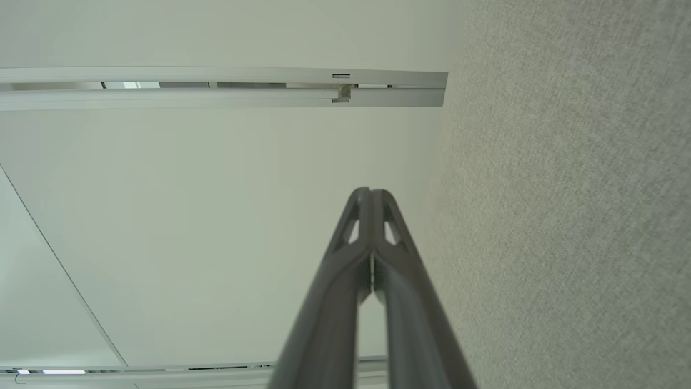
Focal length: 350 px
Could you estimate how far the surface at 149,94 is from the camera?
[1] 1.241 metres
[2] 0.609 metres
[2]
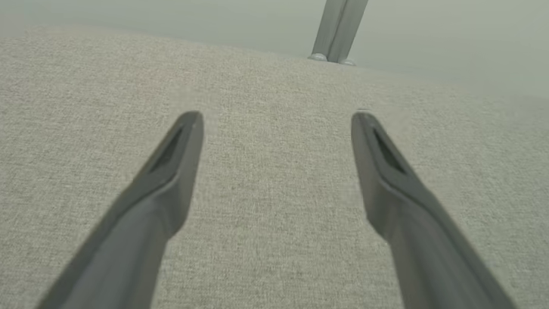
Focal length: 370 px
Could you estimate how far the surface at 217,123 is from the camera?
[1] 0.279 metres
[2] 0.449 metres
[1]
